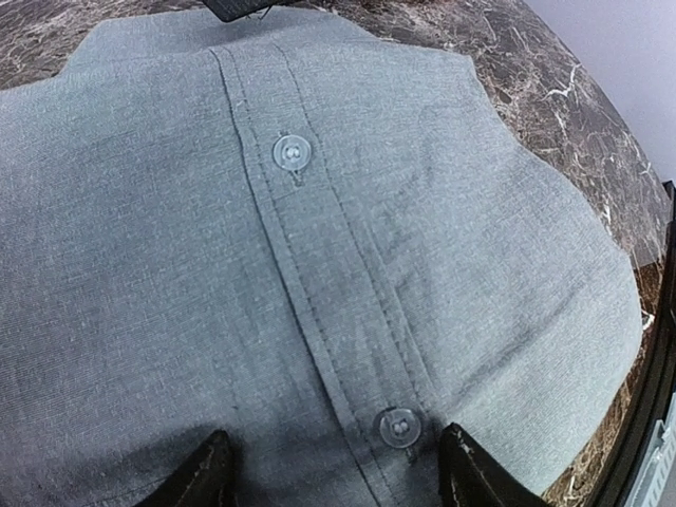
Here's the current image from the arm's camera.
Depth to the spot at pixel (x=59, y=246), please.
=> 8.6 cm.
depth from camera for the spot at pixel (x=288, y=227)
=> 10.7 cm.
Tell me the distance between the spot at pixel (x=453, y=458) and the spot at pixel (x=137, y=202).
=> 11.1 cm.
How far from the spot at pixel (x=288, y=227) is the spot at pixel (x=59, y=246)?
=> 7.0 cm.
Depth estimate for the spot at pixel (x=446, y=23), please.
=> 24.9 cm.
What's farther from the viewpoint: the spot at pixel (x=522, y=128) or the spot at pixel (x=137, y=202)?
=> The spot at pixel (x=522, y=128).
